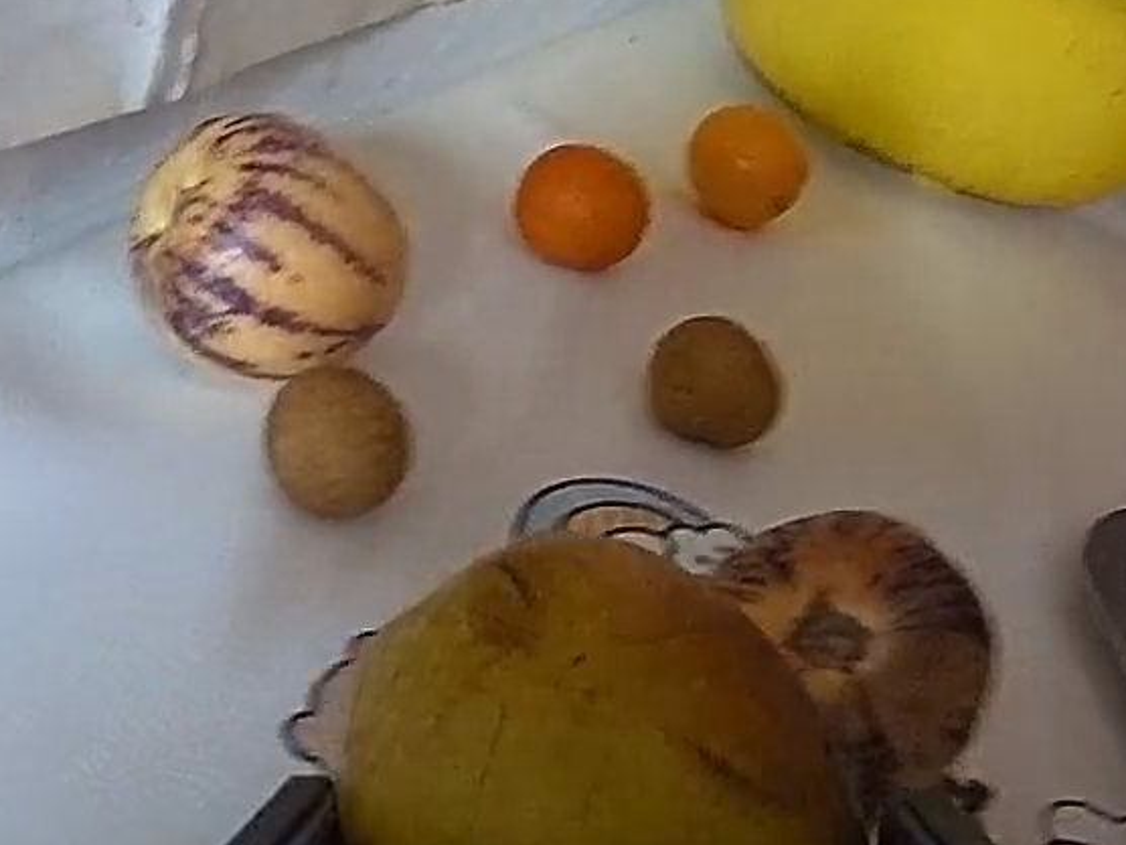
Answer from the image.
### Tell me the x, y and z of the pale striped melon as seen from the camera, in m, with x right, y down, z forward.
(-0.061, -0.036, 0.263)

